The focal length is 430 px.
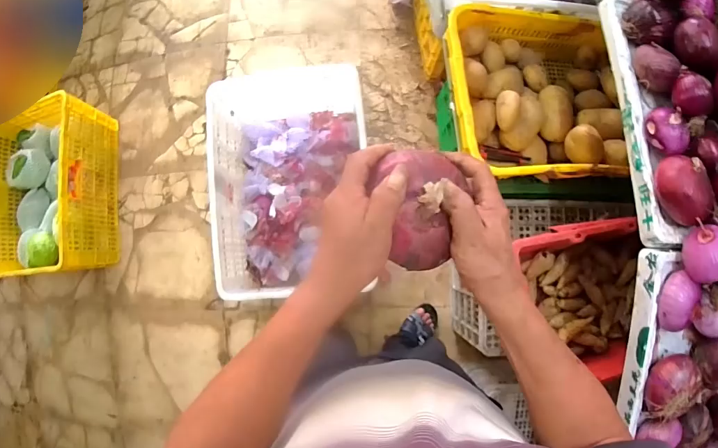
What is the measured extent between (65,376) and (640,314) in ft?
6.228

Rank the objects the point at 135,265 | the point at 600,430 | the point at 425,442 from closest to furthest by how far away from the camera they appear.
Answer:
the point at 425,442 → the point at 600,430 → the point at 135,265

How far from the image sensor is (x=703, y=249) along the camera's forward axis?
1.480 feet

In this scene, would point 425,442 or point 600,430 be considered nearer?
point 425,442

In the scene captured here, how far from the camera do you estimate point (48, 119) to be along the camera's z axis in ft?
4.083

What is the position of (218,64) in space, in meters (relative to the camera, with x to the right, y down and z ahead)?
(-0.497, -0.597, 1.426)

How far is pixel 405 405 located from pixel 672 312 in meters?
0.456

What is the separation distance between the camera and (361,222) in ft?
1.183

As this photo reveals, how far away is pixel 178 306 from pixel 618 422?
1.348 m

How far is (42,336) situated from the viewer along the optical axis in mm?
1379

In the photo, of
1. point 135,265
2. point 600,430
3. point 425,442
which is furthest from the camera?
point 135,265

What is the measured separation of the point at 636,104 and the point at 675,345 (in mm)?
398

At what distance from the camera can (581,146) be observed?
0.874 m

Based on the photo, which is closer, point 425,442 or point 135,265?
point 425,442

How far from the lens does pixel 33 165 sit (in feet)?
3.889

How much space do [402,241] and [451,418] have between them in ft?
0.550

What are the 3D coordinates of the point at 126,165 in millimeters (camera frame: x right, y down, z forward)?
(-852, -241, 1413)

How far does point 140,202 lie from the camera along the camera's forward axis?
4.606ft

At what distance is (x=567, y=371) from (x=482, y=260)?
0.485ft

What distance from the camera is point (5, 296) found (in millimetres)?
1363

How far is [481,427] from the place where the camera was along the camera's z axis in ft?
1.095

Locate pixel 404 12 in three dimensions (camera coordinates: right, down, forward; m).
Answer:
(0.173, -0.780, 1.420)
